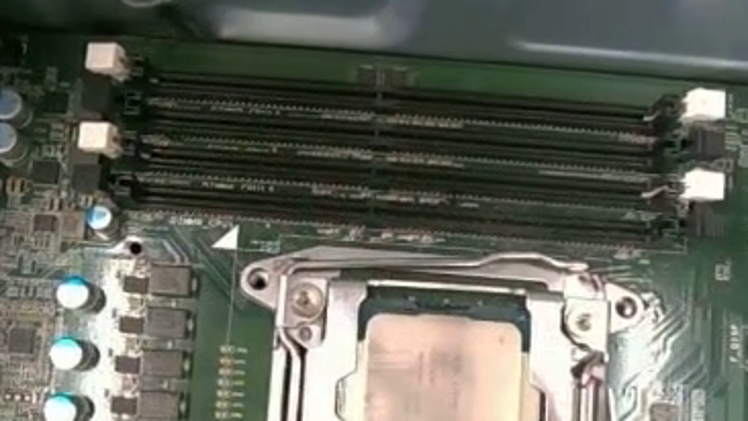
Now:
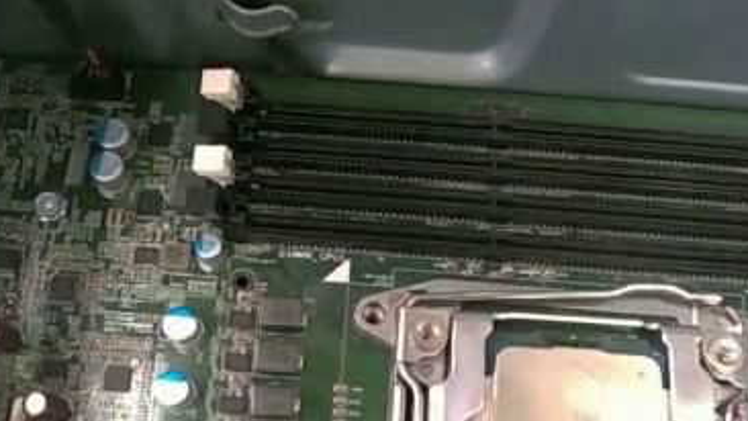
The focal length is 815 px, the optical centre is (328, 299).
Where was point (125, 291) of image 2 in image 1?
[26, 257]
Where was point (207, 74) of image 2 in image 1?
[91, 49]
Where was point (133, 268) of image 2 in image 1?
[33, 236]
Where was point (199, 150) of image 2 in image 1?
[84, 126]
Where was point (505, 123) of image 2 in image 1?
[390, 91]
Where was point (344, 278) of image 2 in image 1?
[232, 245]
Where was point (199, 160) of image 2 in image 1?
[83, 137]
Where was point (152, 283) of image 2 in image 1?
[51, 250]
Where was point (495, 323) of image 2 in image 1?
[370, 290]
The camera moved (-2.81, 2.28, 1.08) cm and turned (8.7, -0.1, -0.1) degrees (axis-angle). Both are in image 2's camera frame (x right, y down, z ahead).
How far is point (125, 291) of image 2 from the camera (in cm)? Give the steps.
Same point in image 1: (26, 257)
Lens distortion: small
Corrected for the turn = (26, 257) rotated by (-8.7, 0.1, 0.1) degrees = (26, 381)
Disparity in x = 26 - 125 = -99 px
Pixels from centre = 26 - 328 = -302 px
Depth = (focal length · move right - pixels from centre · move ahead) / disparity = (815 · (-2.81) - (-302) · 1.08) / (-99) = (-2290.15 - (-326.16)) / (-99) = -1963.99 / (-99) = 19.8 cm
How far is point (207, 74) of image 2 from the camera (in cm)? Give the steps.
Same point in image 1: (91, 49)
Lens distortion: small
Corrected for the turn = (91, 49) rotated by (-8.7, 0.1, 0.1) degrees = (101, 179)
Disparity in x = 101 - 207 = -106 px
Pixels from centre = 101 - 328 = -227 px
Depth = (focal length · move right - pixels from centre · move ahead) / disparity = (815 · (-2.81) - (-227) · 1.08) / (-106) = (-2290.15 - (-245.16)) / (-106) = -2044.99 / (-106) = 19.3 cm
